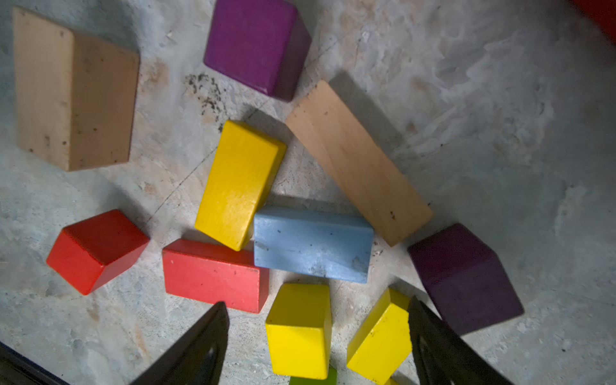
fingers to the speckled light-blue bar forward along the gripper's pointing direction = 2.4cm
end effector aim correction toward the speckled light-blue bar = right: 0.1cm, then up: 1.6cm
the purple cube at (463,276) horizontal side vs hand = right
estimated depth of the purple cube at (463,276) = 8.8cm
